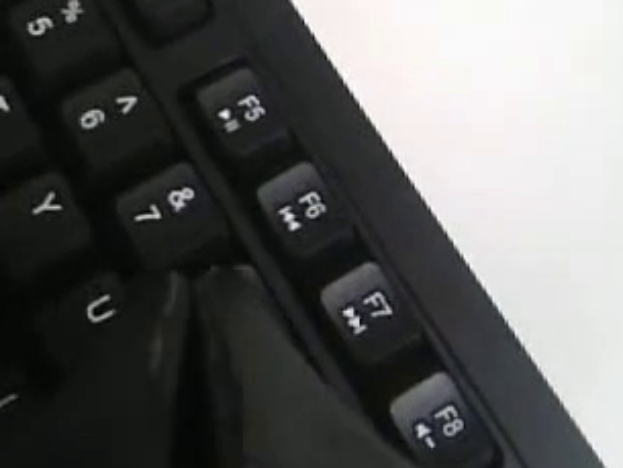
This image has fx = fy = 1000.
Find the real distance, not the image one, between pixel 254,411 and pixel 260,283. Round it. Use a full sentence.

A string stretched from pixel 254,411 to pixel 260,283 would measure 3 in.

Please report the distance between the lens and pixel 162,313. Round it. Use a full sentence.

Seen from the camera, pixel 162,313 lies at a depth of 4 in.

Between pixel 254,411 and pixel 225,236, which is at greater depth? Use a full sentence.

Out of pixel 254,411 and pixel 225,236, the one further from the camera is pixel 225,236.

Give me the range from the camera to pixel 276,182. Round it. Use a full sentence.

From the viewpoint of this photo, pixel 276,182 is 6 in away.

